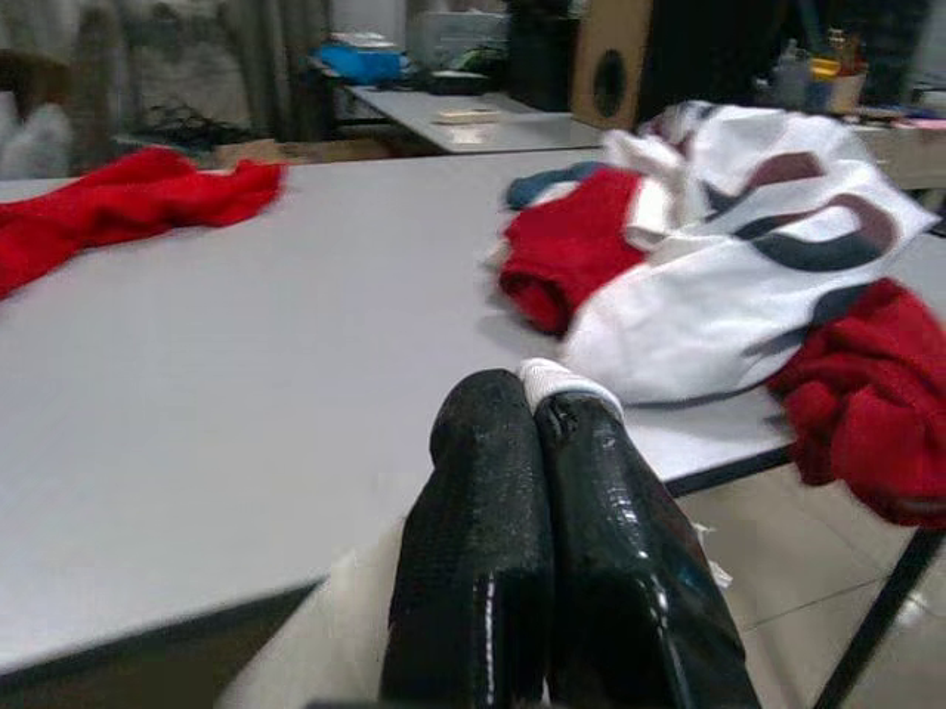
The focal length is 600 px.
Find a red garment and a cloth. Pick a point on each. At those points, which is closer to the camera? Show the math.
Red garment: pixel (862, 387), depth ≈ 30.2 cm
Cloth: pixel (569, 250), depth ≈ 41.4 cm
Compare the depths: 30.2 < 41.4
Answer: red garment
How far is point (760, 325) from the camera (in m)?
0.342
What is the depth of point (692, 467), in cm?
31.1
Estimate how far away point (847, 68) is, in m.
1.110
